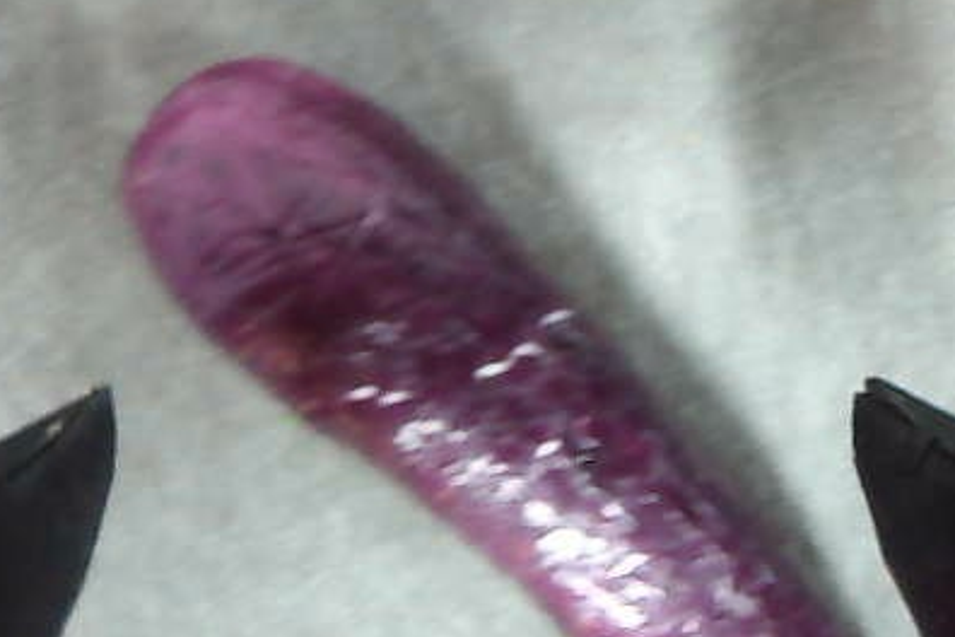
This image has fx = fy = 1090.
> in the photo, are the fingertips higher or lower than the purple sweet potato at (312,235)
Lower
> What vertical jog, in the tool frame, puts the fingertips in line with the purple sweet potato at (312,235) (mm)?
Up: 21 millimeters
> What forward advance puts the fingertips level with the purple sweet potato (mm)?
7 millimeters
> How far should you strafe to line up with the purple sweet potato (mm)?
Left: 21 millimeters
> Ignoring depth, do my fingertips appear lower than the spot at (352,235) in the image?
Yes
